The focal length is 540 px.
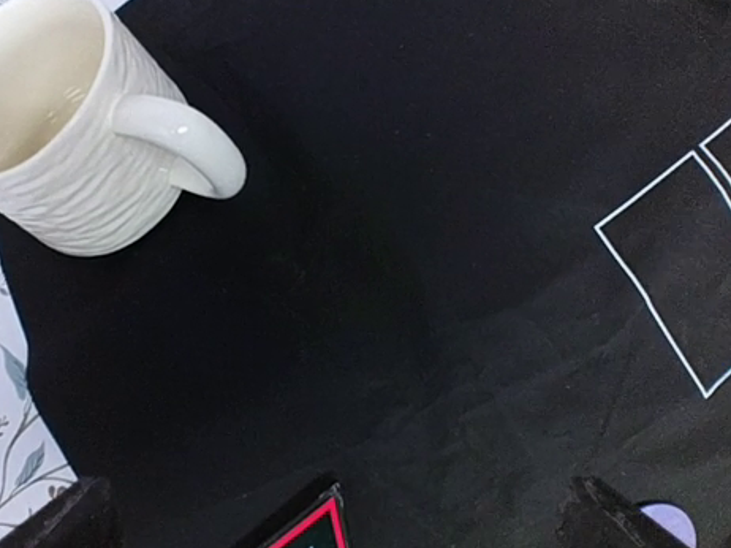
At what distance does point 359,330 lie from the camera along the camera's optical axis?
22.1 centimetres

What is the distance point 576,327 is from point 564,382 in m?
0.02

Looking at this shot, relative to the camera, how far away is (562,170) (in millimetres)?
233

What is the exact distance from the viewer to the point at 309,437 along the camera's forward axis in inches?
8.37

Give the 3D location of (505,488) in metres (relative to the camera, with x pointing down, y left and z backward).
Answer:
(0.088, -0.058, -0.205)

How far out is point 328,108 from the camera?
0.799 ft

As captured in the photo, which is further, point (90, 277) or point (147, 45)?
point (147, 45)

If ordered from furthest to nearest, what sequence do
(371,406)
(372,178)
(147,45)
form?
1. (147,45)
2. (372,178)
3. (371,406)

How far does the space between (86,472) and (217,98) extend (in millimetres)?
188

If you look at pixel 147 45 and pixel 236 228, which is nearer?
pixel 236 228

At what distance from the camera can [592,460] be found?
0.675ft

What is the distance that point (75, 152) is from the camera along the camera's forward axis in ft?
0.54

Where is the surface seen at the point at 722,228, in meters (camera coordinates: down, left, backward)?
(-0.019, -0.174, -0.223)

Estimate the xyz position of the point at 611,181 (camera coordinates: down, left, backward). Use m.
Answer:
(-0.042, -0.115, -0.231)

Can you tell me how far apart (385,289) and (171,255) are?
96 millimetres

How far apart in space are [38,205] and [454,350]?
174mm

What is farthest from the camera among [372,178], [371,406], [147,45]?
[147,45]

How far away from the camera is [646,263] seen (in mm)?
222

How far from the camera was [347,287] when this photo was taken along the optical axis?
0.23 m

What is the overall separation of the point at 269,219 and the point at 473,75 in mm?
119

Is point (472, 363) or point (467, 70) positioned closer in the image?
point (472, 363)

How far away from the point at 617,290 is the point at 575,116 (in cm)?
8.5

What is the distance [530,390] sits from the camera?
8.39 inches
